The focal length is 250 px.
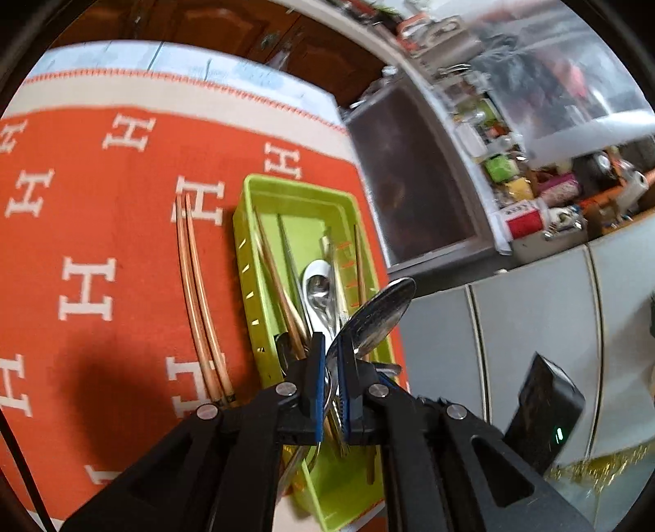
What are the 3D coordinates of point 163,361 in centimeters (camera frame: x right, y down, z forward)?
(-11.2, 5.8, 14.1)

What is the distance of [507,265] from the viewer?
566mm

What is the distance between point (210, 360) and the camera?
163 millimetres

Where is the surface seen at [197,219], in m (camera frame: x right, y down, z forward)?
(-0.105, -0.047, 0.184)

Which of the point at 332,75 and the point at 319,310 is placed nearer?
the point at 319,310

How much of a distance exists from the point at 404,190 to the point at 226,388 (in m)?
0.65

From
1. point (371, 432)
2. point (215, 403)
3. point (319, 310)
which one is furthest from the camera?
point (319, 310)

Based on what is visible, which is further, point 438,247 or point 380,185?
point 380,185

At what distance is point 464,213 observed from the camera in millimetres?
530

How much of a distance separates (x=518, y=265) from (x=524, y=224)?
13.2 centimetres

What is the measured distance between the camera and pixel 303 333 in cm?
19.6

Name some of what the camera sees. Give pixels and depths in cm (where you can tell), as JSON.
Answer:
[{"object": "black box", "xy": [545, 409]}, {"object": "large metal spoon", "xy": [381, 315]}, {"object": "white ceramic spoon", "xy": [317, 272], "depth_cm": 23.0}, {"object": "green utensil tray", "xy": [246, 262], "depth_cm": 18.0}]

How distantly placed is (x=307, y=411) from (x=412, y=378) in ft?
2.26

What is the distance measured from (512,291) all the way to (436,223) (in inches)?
10.13

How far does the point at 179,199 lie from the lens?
0.576 feet

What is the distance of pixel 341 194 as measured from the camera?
235mm

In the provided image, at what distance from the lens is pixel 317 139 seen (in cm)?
31.3

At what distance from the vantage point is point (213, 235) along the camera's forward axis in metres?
0.19
